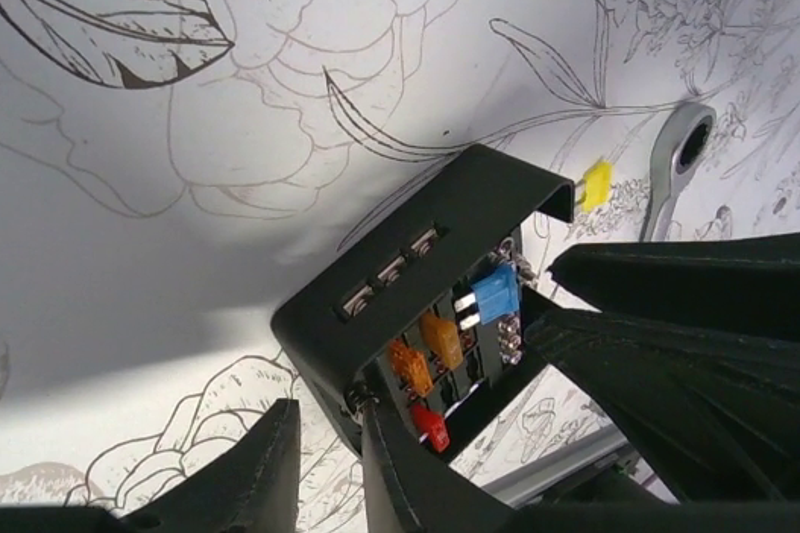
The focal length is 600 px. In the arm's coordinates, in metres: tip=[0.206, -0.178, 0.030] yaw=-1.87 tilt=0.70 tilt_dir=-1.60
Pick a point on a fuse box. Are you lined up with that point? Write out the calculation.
Fuse box: pixel (415, 322)
Where the gripper would land if it went straight down: (251, 355)
Error right in the picture ~ 0.029 m
Error up in the picture ~ 0.017 m
Picture right, in the arm's axes = (cos(yaw), sin(yaw)) = (cos(-1.87), sin(-1.87)) = (-0.295, -0.956)
Picture up, in the arm's axes = (-sin(yaw), cos(yaw)) = (0.956, -0.295)
Move = error right * picture right + error up * picture up = 0.029 * (-0.295, -0.956) + 0.017 * (0.956, -0.295) = (0.008, -0.033) m
Target = tip + move = (0.206, -0.178) + (0.008, -0.033) = (0.214, -0.211) m
Length of the move = sqrt(0.008**2 + (-0.033)**2) = 0.034 m
Lined up (within 0.02 m)? 0.034 >= 0.02, so no
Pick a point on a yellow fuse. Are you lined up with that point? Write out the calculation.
Yellow fuse: pixel (442, 334)
Where the gripper would land if it went straight down: (251, 355)
Error right in the picture ~ 0.042 m
Error up in the picture ~ 0.006 m
Picture right, in the arm's axes = (cos(yaw), sin(yaw)) = (cos(-1.87), sin(-1.87)) = (-0.295, -0.956)
Picture up, in the arm's axes = (-sin(yaw), cos(yaw)) = (0.956, -0.295)
Move = error right * picture right + error up * picture up = 0.042 * (-0.295, -0.956) + 0.006 * (0.956, -0.295) = (-0.007, -0.042) m
Target = tip + move = (0.206, -0.178) + (-0.007, -0.042) = (0.199, -0.220) m
Length of the move = sqrt((-0.007)**2 + (-0.042)**2) = 0.043 m
Lined up (within 0.02 m)? 0.043 >= 0.02, so no
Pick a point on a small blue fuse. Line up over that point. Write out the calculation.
Small blue fuse: pixel (495, 293)
Where the gripper would land if it went straight down: (251, 355)
Error right in the picture ~ 0.065 m
Error up in the picture ~ 0.009 m
Picture right, in the arm's axes = (cos(yaw), sin(yaw)) = (cos(-1.87), sin(-1.87)) = (-0.295, -0.956)
Picture up, in the arm's axes = (-sin(yaw), cos(yaw)) = (0.956, -0.295)
Move = error right * picture right + error up * picture up = 0.065 * (-0.295, -0.956) + 0.009 * (0.956, -0.295) = (-0.011, -0.065) m
Target = tip + move = (0.206, -0.178) + (-0.011, -0.065) = (0.195, -0.243) m
Length of the move = sqrt((-0.011)**2 + (-0.065)**2) = 0.066 m
Already lined up (within 0.02 m)? 0.066 >= 0.02, so no
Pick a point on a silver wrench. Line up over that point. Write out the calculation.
Silver wrench: pixel (677, 149)
Where the gripper would land if it went straight down: (251, 355)
Error right in the picture ~ 0.212 m
Error up in the picture ~ 0.008 m
Picture right, in the arm's axes = (cos(yaw), sin(yaw)) = (cos(-1.87), sin(-1.87)) = (-0.295, -0.956)
Picture up, in the arm's axes = (-sin(yaw), cos(yaw)) = (0.956, -0.295)
Move = error right * picture right + error up * picture up = 0.212 * (-0.295, -0.956) + 0.008 * (0.956, -0.295) = (-0.055, -0.205) m
Target = tip + move = (0.206, -0.178) + (-0.055, -0.205) = (0.151, -0.383) m
Length of the move = sqrt((-0.055)**2 + (-0.205)**2) = 0.212 m
Already lined up (within 0.02 m)? 0.212 >= 0.02, so no
